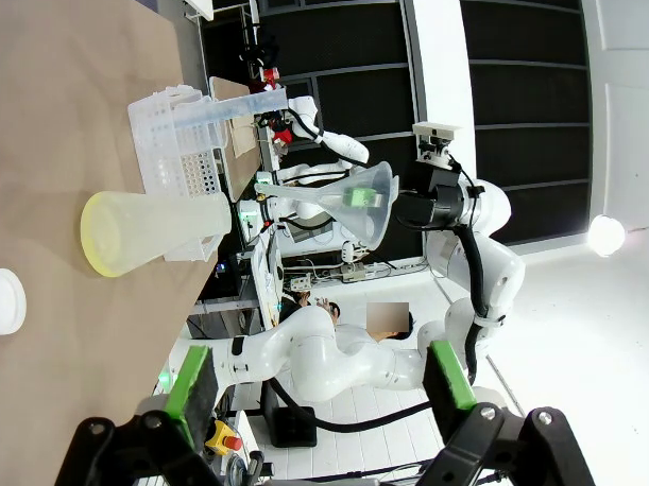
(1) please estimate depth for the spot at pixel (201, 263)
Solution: That's 80.6cm.
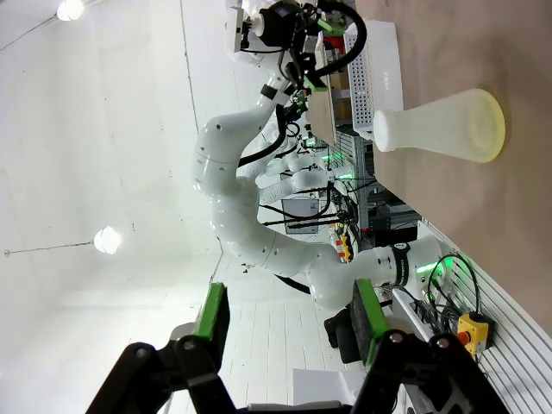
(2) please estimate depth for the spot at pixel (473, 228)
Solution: That's 43.6cm.
